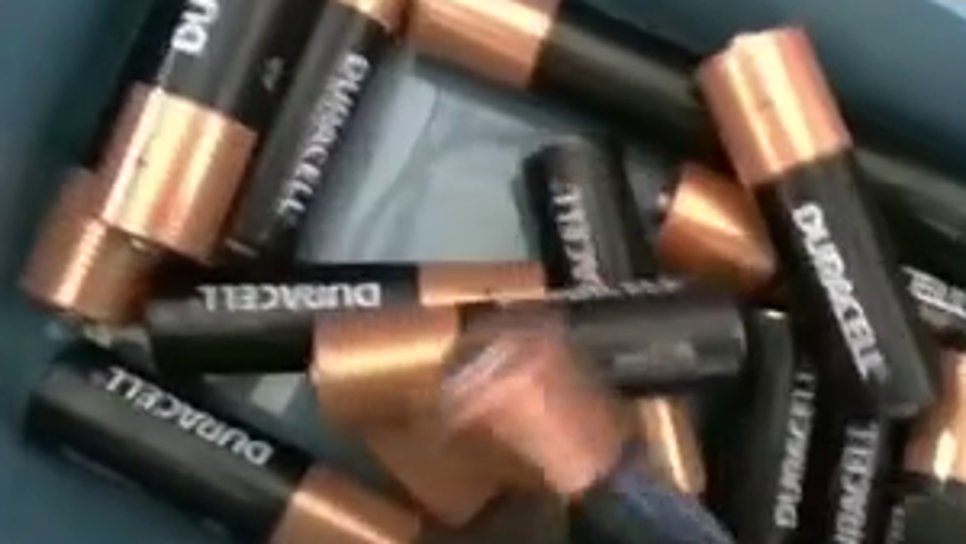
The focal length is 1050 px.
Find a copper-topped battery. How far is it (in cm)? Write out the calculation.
Position in the image: (91, 268)
Edges: (44, 228), (151, 273)
Apparent size = sqrt((151 - 44)^2 + (273 - 228)^2) = 116 px
True size: about 1.2 cm
Depth = focal length * true size / apparent size = 1050 * 1.2 / 116 = 10.9 cm
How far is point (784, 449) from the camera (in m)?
0.134
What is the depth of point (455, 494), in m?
0.114
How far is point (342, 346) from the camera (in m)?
0.113
